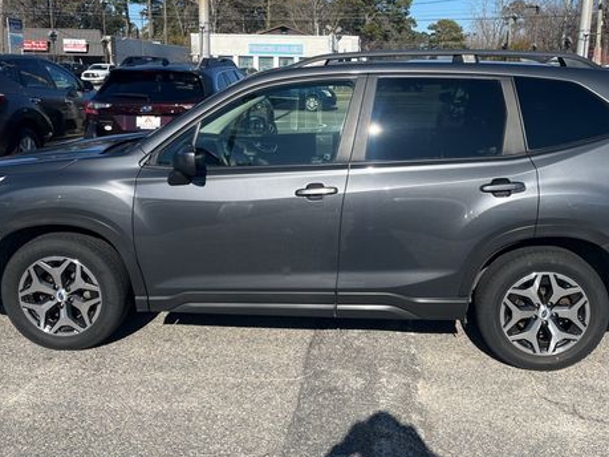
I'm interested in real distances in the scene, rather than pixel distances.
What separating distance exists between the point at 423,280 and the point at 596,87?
151 centimetres

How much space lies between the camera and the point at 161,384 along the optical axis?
3.59 metres

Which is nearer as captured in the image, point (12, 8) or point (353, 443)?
point (353, 443)

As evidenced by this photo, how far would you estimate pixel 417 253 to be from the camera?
11.7ft

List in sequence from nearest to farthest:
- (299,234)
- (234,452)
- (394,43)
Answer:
1. (234,452)
2. (299,234)
3. (394,43)

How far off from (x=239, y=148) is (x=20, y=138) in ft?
19.2

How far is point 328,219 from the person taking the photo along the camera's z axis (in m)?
3.55

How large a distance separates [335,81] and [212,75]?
504 cm

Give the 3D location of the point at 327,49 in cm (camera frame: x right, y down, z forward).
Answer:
(172, -1360, 4727)

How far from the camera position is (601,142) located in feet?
11.4

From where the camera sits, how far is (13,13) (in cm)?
7223

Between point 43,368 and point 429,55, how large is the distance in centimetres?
304

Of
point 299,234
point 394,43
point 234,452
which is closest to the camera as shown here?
point 234,452

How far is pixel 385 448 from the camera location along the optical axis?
298 cm

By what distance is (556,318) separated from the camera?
11.8ft

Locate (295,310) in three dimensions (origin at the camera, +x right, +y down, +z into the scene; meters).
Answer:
(-0.05, 0.48, 3.75)

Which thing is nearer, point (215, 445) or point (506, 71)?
point (215, 445)

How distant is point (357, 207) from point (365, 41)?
72347 mm

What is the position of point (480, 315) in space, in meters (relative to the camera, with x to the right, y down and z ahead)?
(1.03, 0.51, 3.66)

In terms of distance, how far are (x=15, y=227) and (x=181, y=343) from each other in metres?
1.22

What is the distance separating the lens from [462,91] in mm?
3620

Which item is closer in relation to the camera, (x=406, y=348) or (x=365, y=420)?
(x=365, y=420)

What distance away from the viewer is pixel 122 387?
3.56 meters
